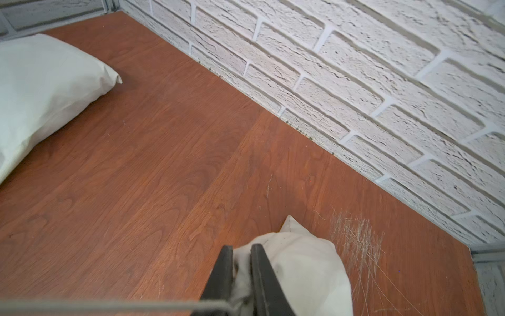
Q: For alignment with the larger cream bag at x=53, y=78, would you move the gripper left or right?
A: Left.
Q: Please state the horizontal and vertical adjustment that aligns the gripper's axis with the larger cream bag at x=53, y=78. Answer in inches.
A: 12.2 inches to the left and 2.5 inches up.
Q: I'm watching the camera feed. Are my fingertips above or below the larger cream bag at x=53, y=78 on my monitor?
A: Below.
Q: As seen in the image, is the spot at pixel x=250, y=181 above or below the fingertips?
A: Above.
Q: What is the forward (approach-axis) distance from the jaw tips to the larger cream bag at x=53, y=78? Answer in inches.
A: 9.5 inches.
